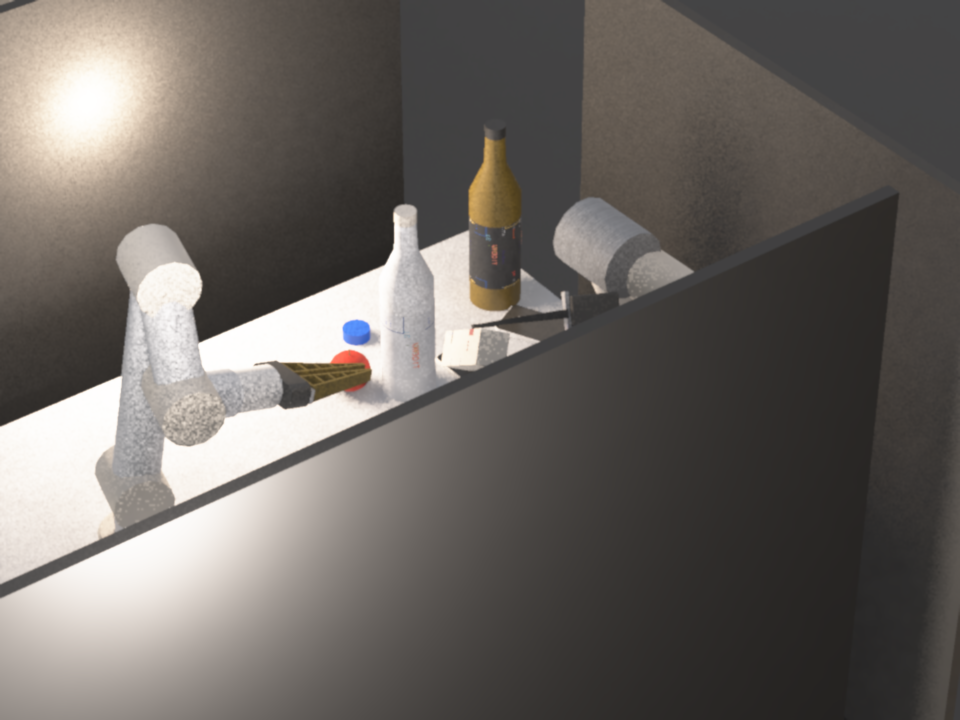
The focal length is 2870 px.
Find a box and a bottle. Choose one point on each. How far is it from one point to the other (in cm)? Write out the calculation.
Box: pixel (474, 348), depth: about 361.5 cm
Bottle: pixel (495, 227), depth: about 411.4 cm
Difference in the image plane: about 17.8 cm
Depth difference = 411.4 - 361.5 = 49.9 cm
Straight-line distance = sqrt(difference in the image plane^2 + depth difference^2) = sqrt(17.8^2 + 49.9^2) = 53.0 cm
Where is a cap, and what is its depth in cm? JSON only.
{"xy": [356, 332], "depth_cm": 413.6}
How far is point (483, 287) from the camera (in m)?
4.18
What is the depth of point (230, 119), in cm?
423.2
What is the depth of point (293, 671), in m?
3.25
